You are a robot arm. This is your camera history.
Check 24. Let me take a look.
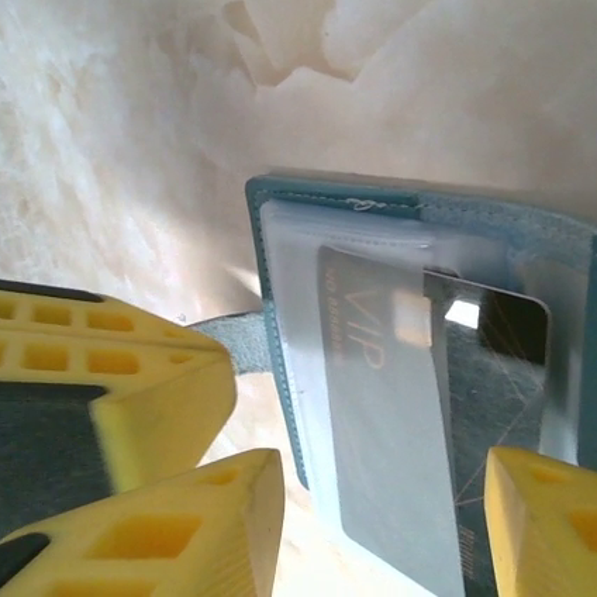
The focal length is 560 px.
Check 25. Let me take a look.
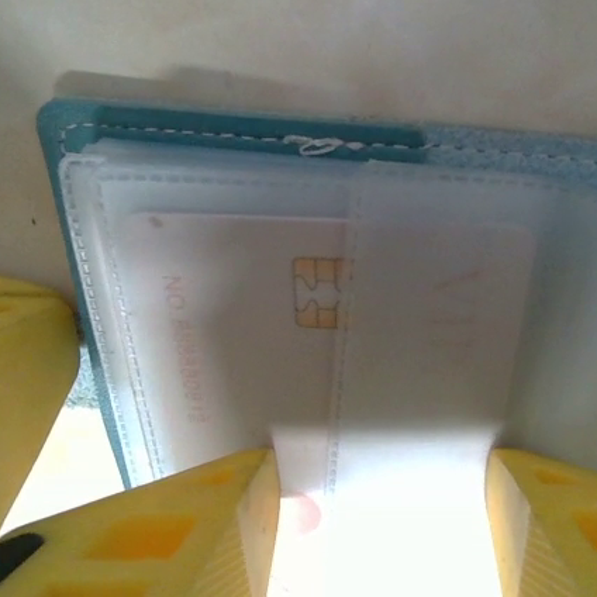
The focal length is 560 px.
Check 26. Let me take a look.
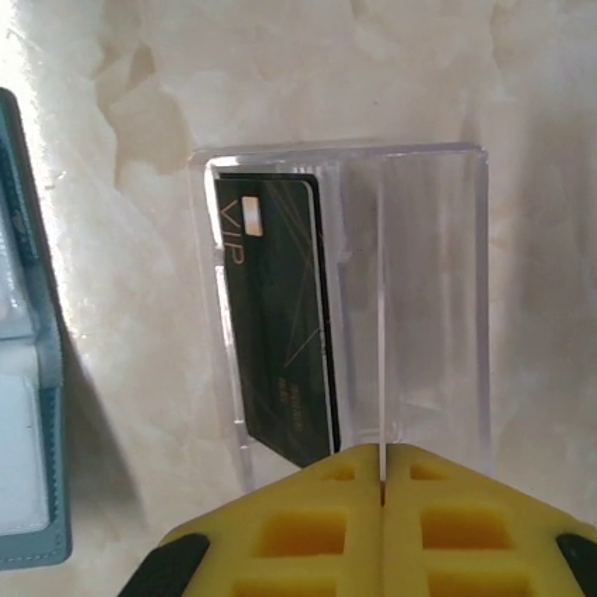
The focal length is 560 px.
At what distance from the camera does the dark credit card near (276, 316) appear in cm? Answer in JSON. {"value_cm": 15.6}
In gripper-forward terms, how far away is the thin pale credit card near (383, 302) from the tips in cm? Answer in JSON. {"value_cm": 9.7}
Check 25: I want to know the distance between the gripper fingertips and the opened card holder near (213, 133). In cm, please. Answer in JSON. {"value_cm": 6.1}
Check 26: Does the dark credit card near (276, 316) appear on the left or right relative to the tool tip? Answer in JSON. {"value": "left"}
